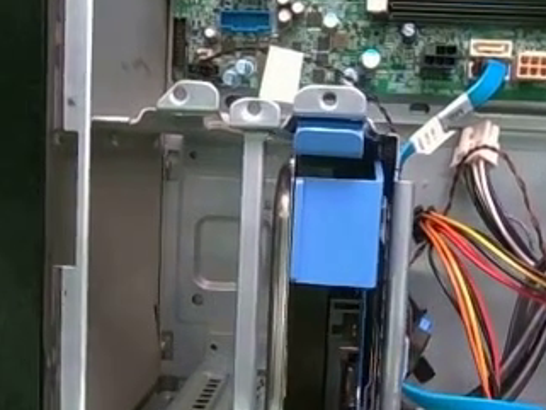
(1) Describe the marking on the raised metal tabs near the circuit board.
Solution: Round holes
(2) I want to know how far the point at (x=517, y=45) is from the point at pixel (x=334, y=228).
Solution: ~17.0 cm
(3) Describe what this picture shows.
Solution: It shows the inside of an open desktop computer, with a metal frame holding a blue plastic part below a green circuit board and cables on the right.
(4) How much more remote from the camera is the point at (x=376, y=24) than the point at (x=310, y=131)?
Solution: Around 13.8 cm deeper.
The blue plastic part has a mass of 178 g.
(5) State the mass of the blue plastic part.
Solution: 178 g
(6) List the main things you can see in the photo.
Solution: A metal computer case, a green circuit board, a blue plastic part, a blue cable and several coloured wires.
